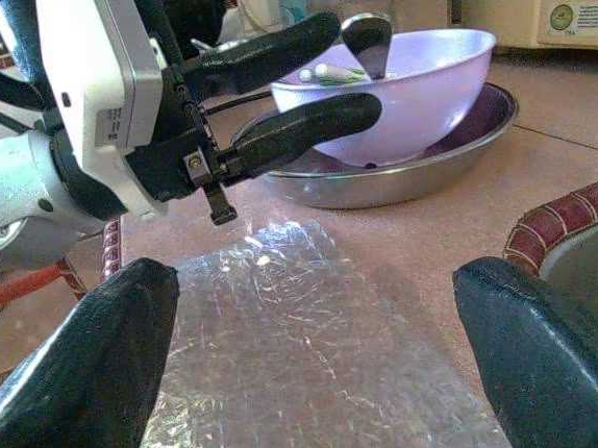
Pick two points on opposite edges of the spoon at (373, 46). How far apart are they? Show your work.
Real size ≈ 2.2 cm
Edge pixels: (347, 46), (389, 46)
Apparent size = 389 - 347 = 42 px
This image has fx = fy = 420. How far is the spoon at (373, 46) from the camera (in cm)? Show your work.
Distance = focal length × real size / apparent size = 420 × 2.2 / 42 = 22.0 cm
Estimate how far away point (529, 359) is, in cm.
7.1
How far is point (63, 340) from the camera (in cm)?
6.3
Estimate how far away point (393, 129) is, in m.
0.233
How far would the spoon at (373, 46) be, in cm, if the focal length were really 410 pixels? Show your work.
Distance = focal length × real size / apparent size = 410 × 2.2 / 42 = 21.5 cm
